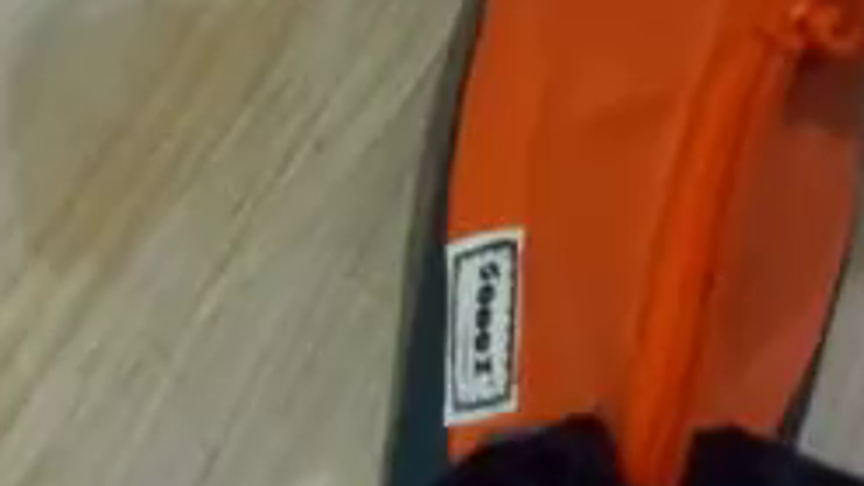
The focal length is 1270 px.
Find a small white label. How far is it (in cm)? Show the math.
Location: (480, 256)
Endpoints: (482, 418), (486, 236)
Span in pixels = √((486 - 482)² + (418 - 236)²) = 182 px
Actual span ≈ 3.4 cm
Depth = focal length · actual span / span in pixels = 1270 · 3.4 / 182 = 23.7 cm
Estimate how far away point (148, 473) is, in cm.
27.0
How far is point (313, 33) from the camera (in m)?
0.308
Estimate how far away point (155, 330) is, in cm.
28.0
